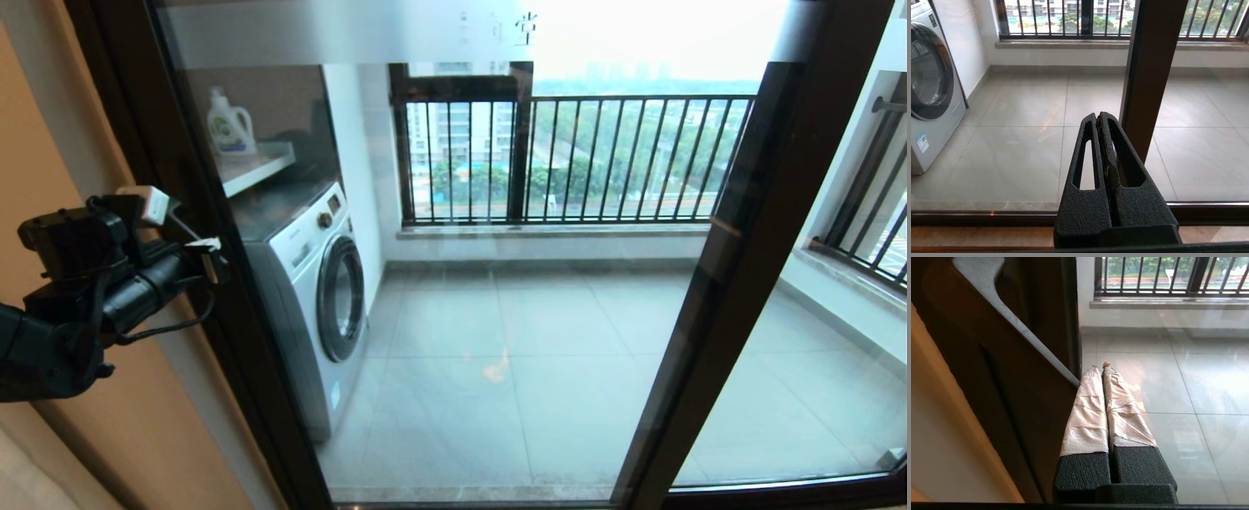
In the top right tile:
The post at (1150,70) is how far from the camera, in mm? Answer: roughly 516 millimeters
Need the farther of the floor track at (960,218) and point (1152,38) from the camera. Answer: the floor track at (960,218)
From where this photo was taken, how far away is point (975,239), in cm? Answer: roughly 97.3 centimeters
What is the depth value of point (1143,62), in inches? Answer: roughly 19.9 inches
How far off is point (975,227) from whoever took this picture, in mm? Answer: roughly 1022 millimeters
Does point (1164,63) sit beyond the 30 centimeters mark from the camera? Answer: yep
